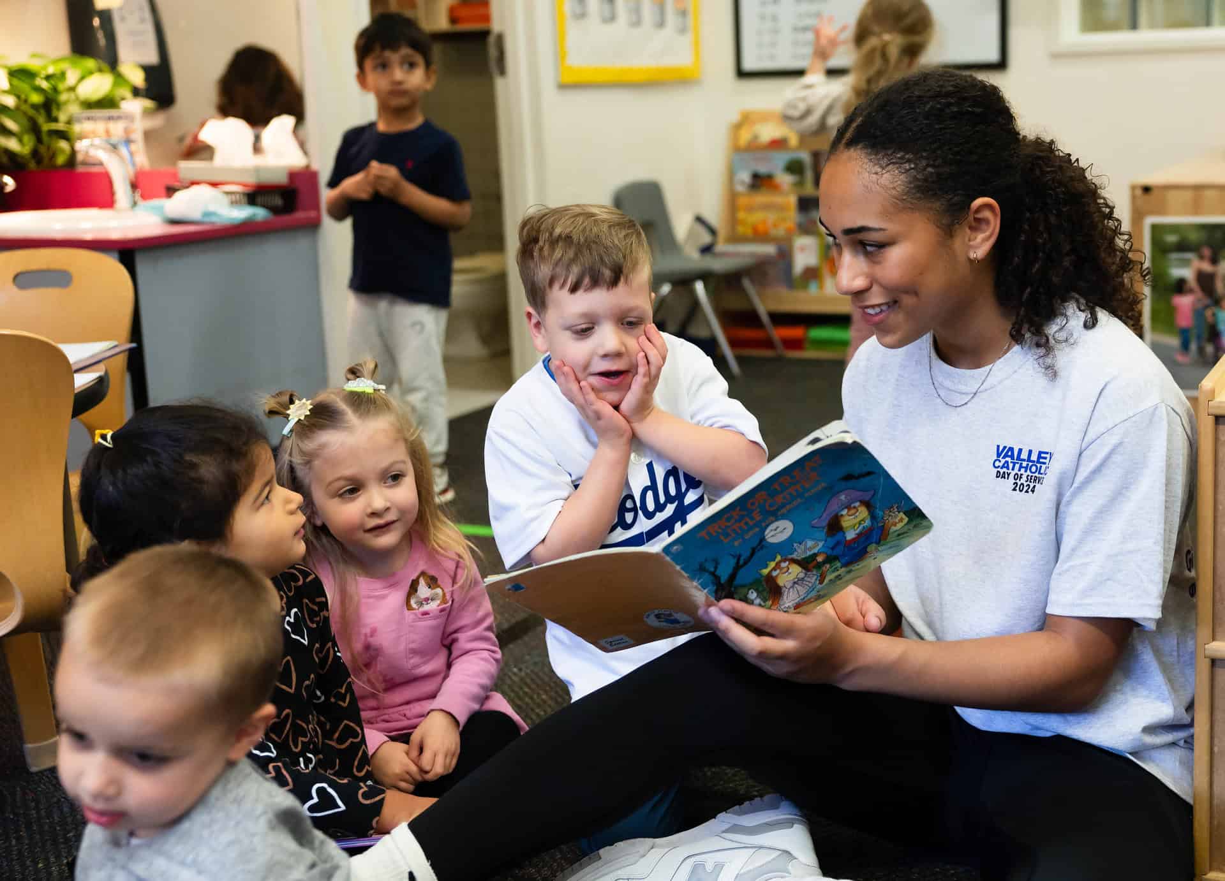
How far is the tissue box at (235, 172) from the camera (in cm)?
356.4
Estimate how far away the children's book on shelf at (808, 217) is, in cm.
505.9
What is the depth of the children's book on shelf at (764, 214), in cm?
516.4
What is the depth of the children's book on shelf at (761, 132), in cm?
511.7
